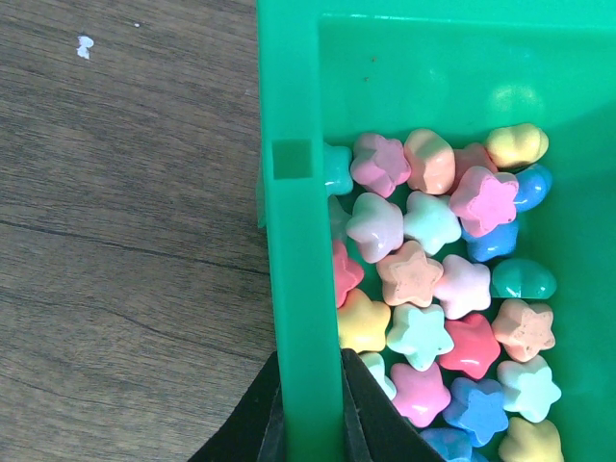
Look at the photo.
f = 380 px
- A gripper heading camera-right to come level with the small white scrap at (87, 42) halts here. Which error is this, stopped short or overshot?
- Overshot
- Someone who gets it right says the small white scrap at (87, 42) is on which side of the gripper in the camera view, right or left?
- Left
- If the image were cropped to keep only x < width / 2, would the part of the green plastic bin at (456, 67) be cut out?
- Yes
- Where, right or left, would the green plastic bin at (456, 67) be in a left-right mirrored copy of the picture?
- Left
